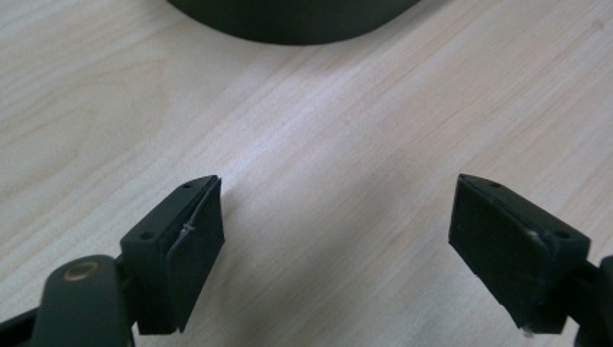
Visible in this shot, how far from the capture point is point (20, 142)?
0.11 m

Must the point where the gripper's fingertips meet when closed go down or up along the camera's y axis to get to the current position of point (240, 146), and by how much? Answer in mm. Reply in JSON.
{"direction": "up", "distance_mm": 17}

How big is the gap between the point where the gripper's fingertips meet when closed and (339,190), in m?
0.005

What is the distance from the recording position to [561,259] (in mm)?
62

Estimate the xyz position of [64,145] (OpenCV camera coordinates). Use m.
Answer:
(-0.084, -0.010, 0.108)

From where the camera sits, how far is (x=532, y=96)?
13.7 cm

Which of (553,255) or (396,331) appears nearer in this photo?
(553,255)

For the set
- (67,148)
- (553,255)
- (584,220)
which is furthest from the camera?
(584,220)

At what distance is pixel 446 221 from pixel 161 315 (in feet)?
0.33

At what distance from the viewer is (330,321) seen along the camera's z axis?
0.11 metres

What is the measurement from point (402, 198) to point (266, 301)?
0.06 meters

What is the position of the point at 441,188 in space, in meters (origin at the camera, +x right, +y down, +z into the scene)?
(0.053, 0.006, 0.123)

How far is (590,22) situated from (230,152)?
0.18 m

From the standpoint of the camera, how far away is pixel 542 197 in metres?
0.13

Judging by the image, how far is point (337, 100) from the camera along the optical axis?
124mm

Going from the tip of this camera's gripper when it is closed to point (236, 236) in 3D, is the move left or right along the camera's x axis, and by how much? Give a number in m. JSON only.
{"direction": "left", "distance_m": 0.034}

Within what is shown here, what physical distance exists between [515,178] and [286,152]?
9.4 centimetres

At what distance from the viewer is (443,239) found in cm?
12.0

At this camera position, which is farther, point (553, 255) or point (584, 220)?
point (584, 220)

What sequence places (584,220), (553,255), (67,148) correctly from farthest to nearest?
(584,220), (67,148), (553,255)

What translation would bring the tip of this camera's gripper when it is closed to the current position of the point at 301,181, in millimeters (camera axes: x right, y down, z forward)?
(-12, -5, 3)

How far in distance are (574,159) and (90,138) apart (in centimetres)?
19.3

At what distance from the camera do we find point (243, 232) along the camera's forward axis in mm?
111

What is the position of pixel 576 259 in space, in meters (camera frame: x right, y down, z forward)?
(0.054, 0.017, 0.062)

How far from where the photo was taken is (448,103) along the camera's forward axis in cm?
13.1

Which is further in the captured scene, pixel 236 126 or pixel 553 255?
pixel 236 126

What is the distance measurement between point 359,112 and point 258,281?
0.07 metres
